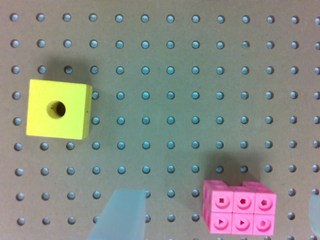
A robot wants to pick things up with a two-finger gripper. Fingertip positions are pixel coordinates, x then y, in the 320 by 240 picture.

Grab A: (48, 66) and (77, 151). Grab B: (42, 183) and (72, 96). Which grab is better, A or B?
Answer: A

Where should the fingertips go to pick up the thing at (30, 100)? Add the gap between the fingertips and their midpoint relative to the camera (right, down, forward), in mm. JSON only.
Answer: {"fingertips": [[24, 105], [101, 112]], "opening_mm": 73, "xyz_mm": [-94, -10, 299]}

